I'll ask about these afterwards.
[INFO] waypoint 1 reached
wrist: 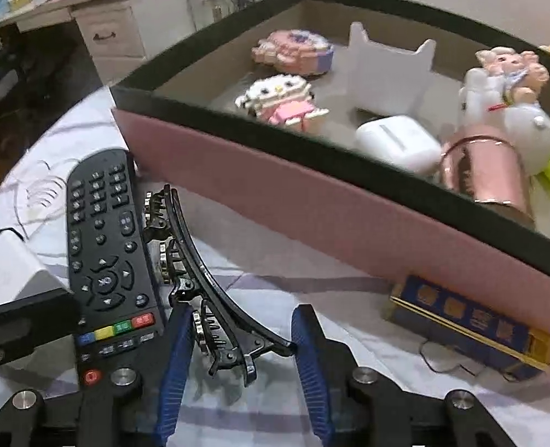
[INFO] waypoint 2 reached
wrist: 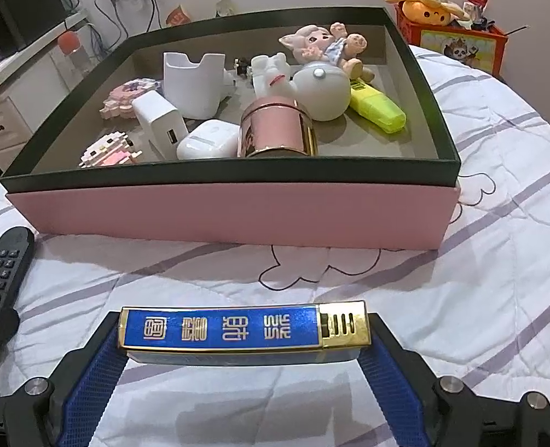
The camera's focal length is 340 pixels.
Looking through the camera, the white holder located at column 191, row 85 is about 23.6 cm away.
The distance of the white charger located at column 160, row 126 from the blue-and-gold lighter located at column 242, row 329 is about 16.7 cm.
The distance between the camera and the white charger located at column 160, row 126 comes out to 21.3 cm.
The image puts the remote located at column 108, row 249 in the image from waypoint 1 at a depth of 14.4 cm.
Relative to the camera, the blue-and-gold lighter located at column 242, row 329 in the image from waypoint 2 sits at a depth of 9.6 cm.
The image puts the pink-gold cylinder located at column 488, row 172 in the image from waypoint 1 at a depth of 12.1 cm.
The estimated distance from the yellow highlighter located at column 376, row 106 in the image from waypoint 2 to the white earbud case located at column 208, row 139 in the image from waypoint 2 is 11.9 cm.
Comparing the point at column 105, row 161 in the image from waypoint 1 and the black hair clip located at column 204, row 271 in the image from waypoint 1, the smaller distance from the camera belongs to the black hair clip located at column 204, row 271 in the image from waypoint 1.
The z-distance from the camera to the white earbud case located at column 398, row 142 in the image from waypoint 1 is 16.1 cm.
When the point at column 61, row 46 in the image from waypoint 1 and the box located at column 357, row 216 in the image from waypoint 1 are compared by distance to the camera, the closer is the box located at column 357, row 216 in the image from waypoint 1.
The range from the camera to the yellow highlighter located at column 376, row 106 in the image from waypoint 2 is 22.1 cm.
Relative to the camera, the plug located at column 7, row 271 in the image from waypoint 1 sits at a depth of 9.6 cm.
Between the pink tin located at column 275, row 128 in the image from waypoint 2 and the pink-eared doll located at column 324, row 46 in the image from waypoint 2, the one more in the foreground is the pink tin.
